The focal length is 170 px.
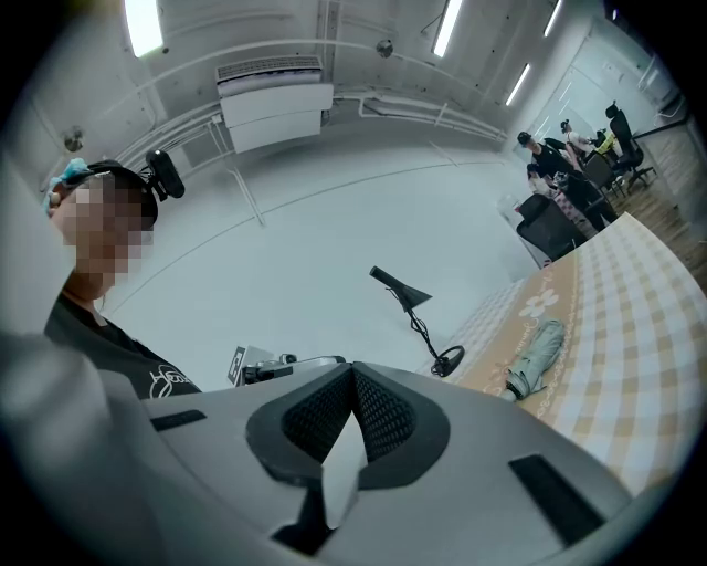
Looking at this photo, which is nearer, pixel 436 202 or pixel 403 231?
pixel 403 231

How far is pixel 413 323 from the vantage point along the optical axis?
0.650 metres

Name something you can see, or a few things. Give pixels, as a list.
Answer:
- umbrella [537,355]

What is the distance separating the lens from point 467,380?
0.426 metres

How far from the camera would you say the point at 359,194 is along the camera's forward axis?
1.328m

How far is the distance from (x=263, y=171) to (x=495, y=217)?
8.550 feet

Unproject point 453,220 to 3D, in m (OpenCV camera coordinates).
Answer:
(0.947, -0.569, 1.385)

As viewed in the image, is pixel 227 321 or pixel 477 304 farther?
pixel 477 304

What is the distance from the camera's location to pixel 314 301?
93.0 cm

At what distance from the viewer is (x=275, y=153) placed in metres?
1.477

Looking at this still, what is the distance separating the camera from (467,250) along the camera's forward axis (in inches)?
49.87

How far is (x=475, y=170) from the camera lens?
2021 millimetres

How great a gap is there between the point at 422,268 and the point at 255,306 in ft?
3.603

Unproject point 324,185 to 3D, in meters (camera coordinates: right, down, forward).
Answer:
(-0.247, -0.829, 1.319)

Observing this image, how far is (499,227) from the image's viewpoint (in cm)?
152.0

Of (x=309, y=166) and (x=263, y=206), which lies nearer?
(x=263, y=206)

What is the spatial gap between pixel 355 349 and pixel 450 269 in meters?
0.906

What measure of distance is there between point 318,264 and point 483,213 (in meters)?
1.898
